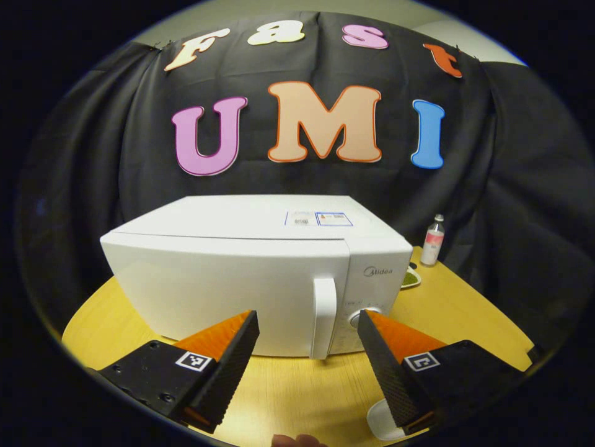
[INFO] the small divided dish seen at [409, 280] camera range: 17 inches
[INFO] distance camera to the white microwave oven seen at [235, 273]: 7 inches
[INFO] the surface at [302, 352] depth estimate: 9 inches
